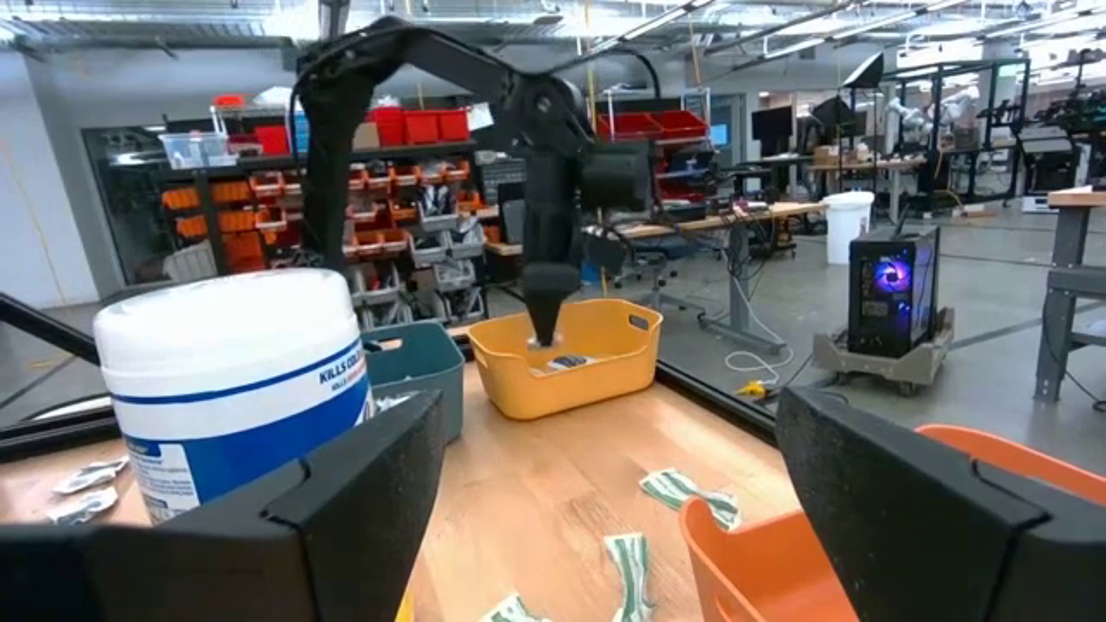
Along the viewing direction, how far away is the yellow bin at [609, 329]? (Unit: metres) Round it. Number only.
0.70
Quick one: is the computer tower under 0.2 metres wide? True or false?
false
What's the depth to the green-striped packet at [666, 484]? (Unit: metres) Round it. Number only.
0.44
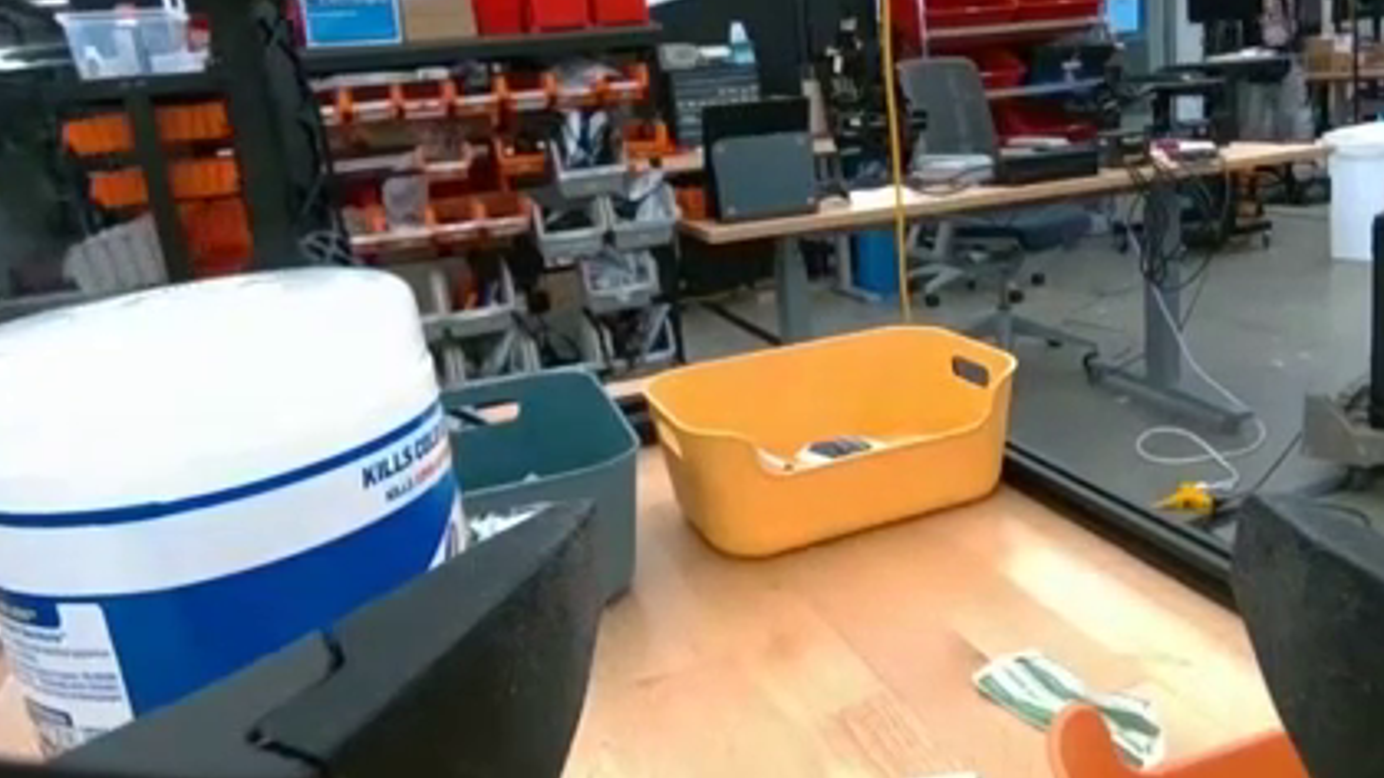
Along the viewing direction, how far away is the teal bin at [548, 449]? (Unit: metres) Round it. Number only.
0.68
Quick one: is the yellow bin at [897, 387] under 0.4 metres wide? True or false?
true
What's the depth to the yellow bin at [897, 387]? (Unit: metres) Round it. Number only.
0.71
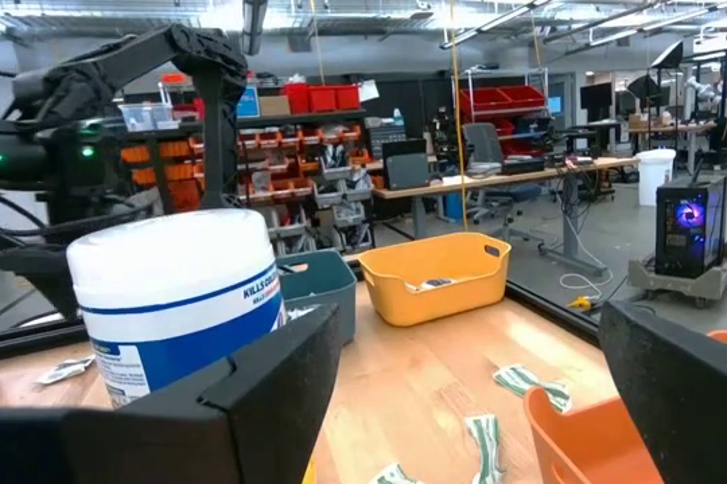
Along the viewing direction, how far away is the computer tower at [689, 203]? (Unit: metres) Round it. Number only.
2.25
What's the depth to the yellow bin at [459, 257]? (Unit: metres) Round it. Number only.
0.71
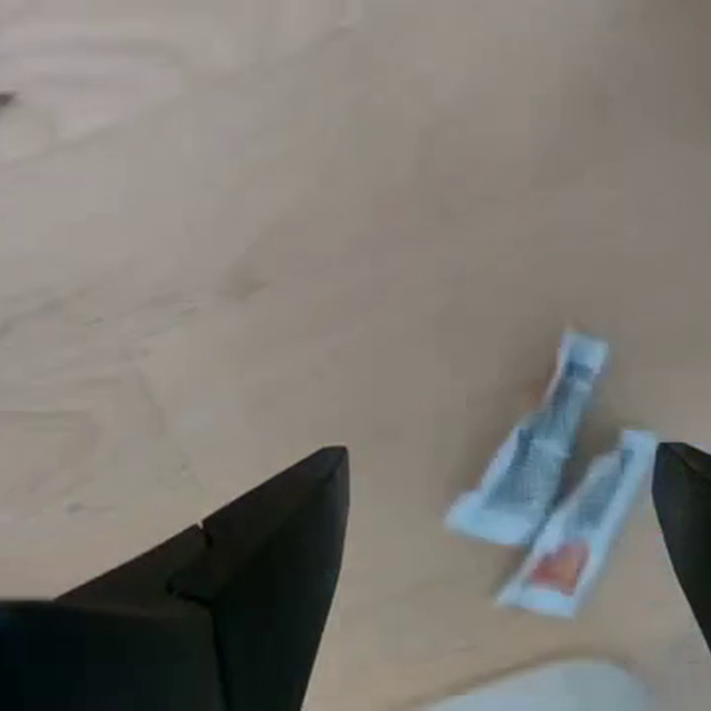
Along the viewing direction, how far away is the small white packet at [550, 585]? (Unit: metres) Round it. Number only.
0.19
